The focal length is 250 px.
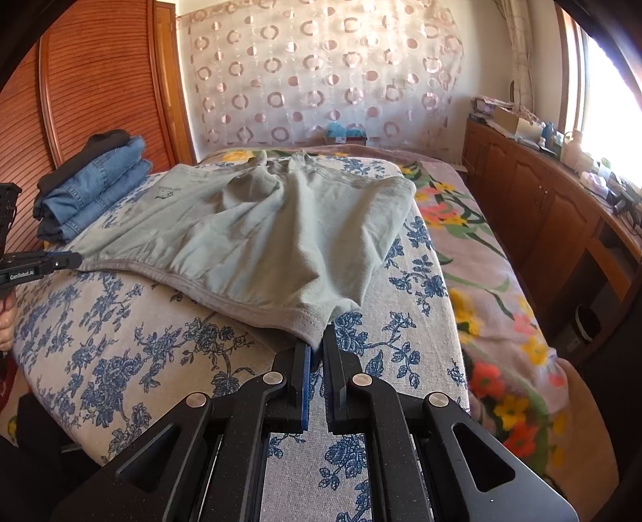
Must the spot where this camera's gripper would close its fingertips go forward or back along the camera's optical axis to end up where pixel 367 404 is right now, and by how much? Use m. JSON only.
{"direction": "back", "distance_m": 0.060}

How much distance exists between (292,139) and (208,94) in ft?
3.04

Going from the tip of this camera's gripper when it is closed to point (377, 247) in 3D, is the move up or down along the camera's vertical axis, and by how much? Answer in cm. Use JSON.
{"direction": "up", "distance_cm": 5.2}

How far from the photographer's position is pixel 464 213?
2.555ft

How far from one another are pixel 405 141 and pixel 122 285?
210.2cm

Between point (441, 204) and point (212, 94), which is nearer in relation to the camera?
point (441, 204)

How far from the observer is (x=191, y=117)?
6.019 ft

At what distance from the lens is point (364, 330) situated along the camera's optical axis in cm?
15.4

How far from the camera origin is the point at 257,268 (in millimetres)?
197

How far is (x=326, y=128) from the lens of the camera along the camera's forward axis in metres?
1.83

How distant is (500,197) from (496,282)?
1.10m

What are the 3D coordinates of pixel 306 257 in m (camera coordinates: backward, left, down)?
(-0.188, 0.006, -0.006)

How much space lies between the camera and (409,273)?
18.9cm

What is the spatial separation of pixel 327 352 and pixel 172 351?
4.58 inches

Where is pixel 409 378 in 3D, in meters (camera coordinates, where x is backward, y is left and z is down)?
(-0.127, -0.055, 0.066)

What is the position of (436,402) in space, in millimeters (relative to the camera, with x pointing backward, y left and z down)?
(-63, -38, 43)

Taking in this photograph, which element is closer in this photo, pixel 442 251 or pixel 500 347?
pixel 500 347

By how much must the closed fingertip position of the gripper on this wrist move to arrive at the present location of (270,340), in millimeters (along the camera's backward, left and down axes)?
(-16, 28, 9)

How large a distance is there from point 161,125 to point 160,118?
0.04 m

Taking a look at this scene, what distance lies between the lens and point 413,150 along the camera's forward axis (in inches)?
70.33

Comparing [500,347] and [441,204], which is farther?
[441,204]

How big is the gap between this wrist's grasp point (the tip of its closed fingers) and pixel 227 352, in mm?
63

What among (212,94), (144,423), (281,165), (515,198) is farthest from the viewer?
(212,94)

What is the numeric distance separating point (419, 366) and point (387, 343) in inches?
1.02

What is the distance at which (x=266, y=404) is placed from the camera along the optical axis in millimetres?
68

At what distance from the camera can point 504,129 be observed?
1060 millimetres

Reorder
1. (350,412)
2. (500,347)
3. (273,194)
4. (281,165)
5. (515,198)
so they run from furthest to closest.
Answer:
(515,198) → (500,347) → (281,165) → (273,194) → (350,412)
